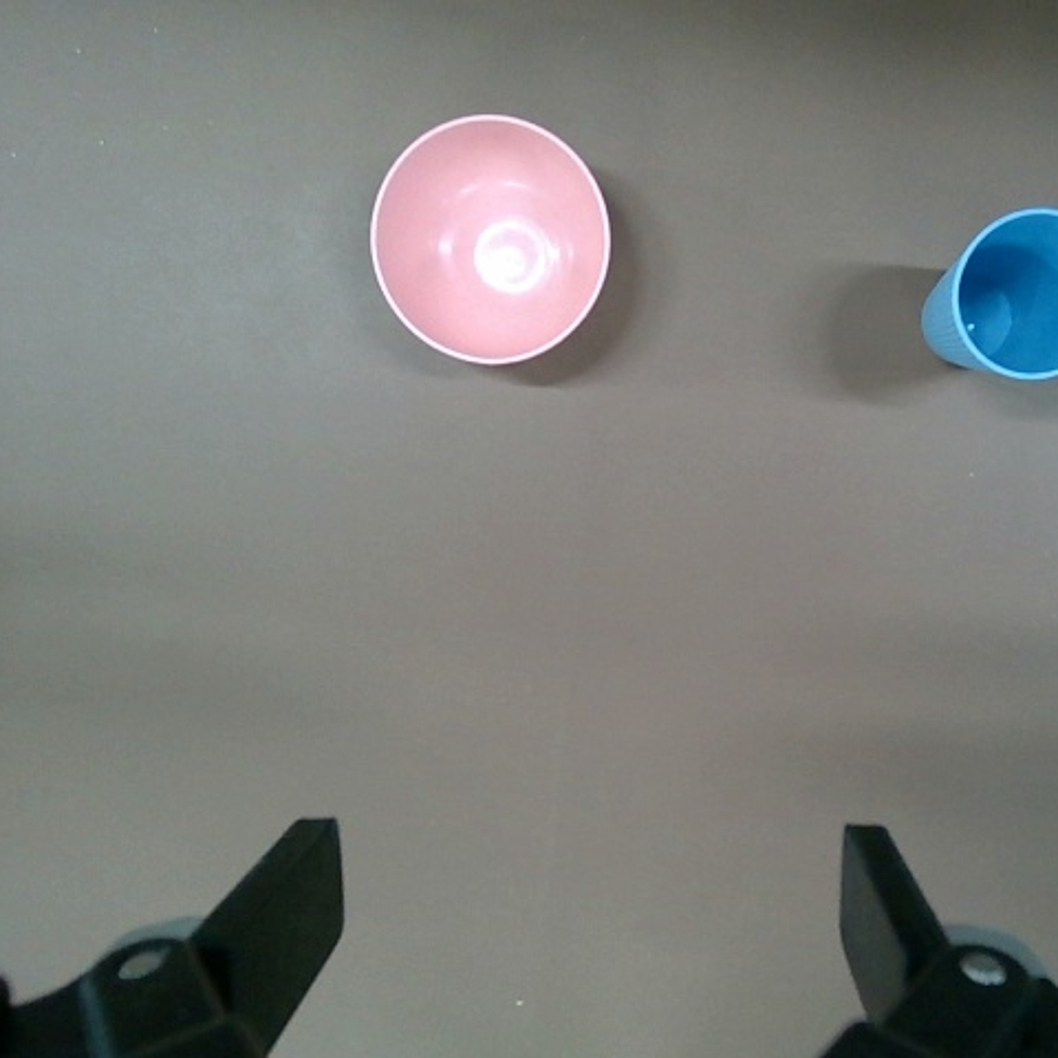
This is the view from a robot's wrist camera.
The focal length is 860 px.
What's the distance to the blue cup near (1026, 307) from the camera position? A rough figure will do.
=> 0.50 m.
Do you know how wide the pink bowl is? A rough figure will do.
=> 0.14 m, roughly.
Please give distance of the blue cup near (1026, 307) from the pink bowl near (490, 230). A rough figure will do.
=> They're about 0.32 m apart.
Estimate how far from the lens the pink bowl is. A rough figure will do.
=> It's roughly 0.52 m from the lens.
